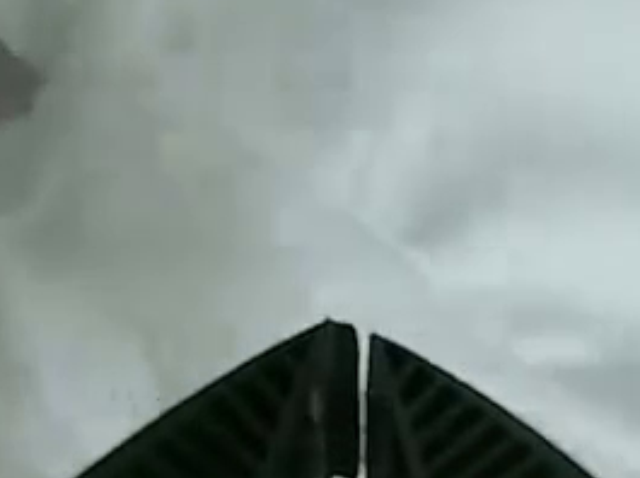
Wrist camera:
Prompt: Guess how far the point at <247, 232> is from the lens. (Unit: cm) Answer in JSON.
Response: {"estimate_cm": 16.6}

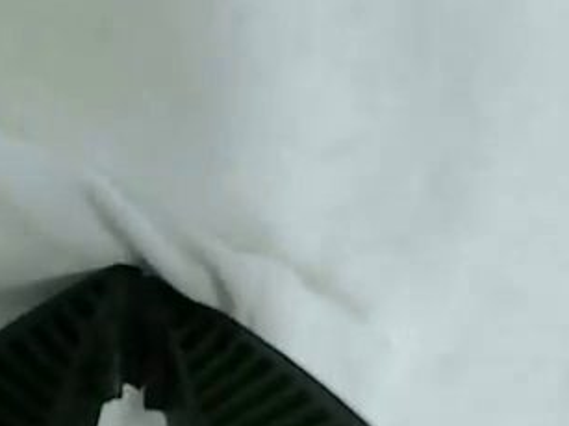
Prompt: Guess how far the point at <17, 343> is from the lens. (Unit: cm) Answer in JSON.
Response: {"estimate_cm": 10.6}

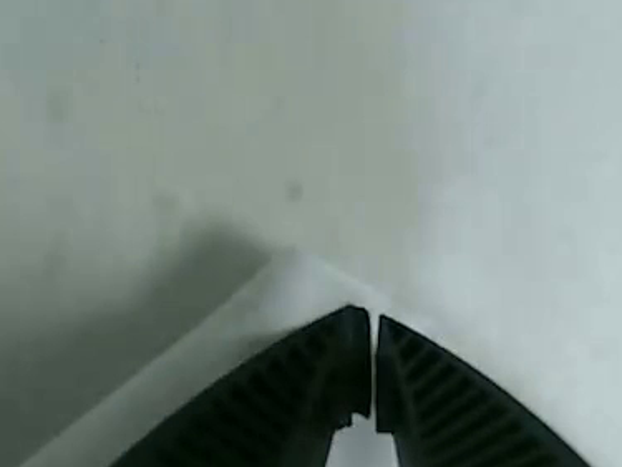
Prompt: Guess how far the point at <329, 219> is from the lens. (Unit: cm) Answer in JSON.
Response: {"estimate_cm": 14.4}

